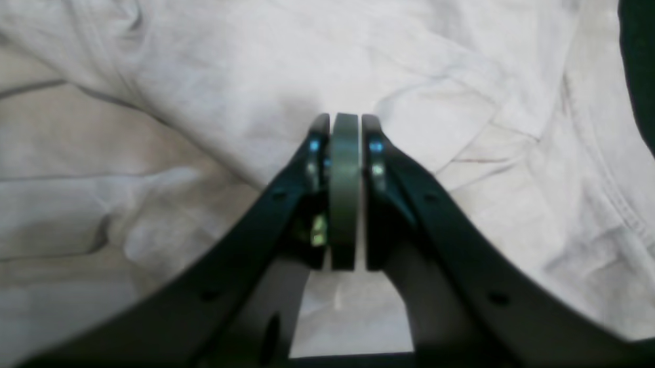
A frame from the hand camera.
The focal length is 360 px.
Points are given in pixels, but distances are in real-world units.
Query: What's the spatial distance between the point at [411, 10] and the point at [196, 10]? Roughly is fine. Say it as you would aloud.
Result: four inches
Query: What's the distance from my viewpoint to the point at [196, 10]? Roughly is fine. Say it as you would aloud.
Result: seven inches
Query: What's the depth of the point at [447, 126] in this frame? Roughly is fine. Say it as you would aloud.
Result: six inches
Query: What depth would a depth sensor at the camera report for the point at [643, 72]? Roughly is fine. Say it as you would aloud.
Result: seven inches
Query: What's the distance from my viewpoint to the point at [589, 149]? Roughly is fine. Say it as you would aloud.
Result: seven inches
